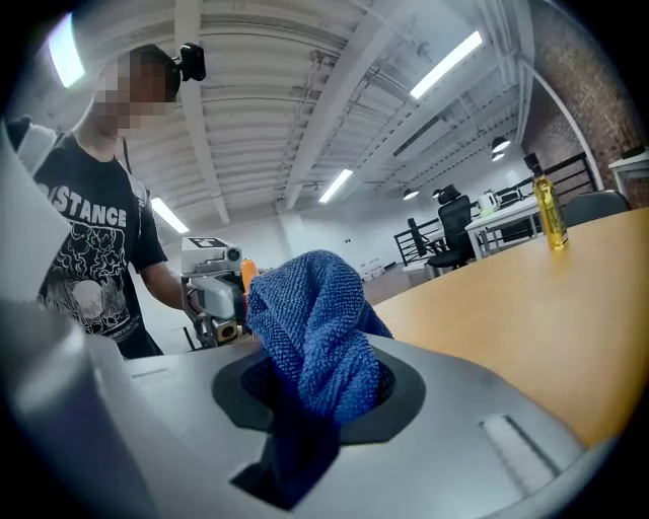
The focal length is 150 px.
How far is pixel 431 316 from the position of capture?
0.234 metres

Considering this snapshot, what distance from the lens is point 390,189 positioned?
5210 millimetres

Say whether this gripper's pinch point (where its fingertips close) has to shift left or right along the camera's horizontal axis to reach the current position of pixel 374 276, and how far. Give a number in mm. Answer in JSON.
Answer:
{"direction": "right", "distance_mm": 1637}

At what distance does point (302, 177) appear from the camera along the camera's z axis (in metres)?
2.795

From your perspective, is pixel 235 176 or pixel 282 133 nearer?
pixel 282 133

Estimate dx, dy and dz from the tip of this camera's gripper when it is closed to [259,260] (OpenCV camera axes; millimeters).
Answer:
(-1542, 56, 3394)

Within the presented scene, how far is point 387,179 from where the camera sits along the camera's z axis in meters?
4.508

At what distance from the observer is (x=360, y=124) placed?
85.91 inches

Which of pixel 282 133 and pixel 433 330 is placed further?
pixel 282 133

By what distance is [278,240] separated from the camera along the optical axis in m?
3.805

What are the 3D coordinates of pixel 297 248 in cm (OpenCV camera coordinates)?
(-65.5, -16.7, 379.9)

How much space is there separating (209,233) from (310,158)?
2.821m

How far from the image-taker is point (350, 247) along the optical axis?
4.643 m

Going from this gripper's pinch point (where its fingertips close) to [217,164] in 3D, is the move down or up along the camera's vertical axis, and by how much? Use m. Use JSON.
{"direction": "up", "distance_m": 1.512}

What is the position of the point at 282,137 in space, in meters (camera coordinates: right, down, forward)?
(-0.650, -1.866, 2.014)

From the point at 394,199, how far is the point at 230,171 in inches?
207.27

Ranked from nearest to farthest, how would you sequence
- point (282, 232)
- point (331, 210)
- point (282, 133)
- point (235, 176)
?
point (282, 133)
point (235, 176)
point (282, 232)
point (331, 210)

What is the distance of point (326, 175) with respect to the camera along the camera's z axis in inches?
141.21

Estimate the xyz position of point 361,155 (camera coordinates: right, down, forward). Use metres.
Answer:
(0.894, -2.362, 3.179)

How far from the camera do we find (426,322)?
0.225 metres

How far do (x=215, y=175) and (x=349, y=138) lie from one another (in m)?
2.456

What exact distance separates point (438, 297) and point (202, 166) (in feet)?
8.731

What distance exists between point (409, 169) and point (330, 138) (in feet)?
9.404

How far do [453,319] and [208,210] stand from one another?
413.8 centimetres

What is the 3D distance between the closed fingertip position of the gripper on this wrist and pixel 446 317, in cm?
24.2

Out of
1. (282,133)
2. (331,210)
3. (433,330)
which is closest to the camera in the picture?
(433,330)

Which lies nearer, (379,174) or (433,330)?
(433,330)
